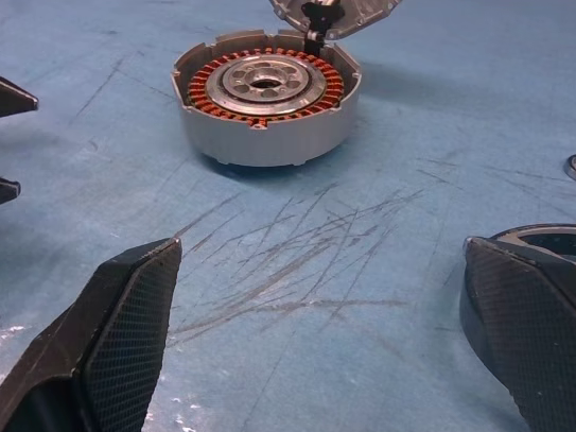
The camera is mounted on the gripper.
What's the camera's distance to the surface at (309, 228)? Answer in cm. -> about 18.5 cm
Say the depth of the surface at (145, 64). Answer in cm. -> about 27.5 cm
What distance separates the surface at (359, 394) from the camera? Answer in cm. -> about 14.4 cm
